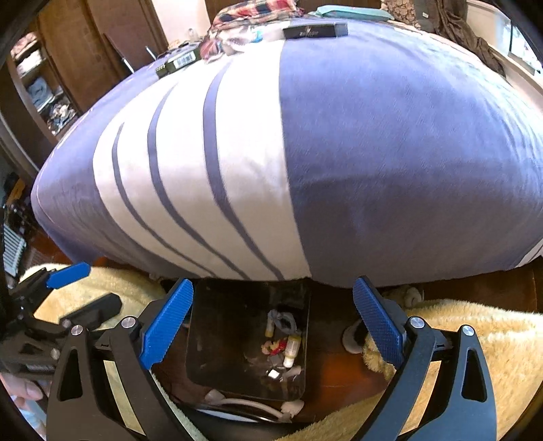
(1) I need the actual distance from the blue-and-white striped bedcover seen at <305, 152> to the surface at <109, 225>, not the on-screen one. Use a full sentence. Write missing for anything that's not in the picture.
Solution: The blue-and-white striped bedcover seen at <305, 152> and the surface at <109, 225> are 9.5 inches apart.
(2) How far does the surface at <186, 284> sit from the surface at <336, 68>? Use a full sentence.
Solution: A string stretched from the surface at <336, 68> to the surface at <186, 284> would measure 6.5 inches.
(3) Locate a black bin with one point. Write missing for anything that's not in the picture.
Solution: <217, 332>
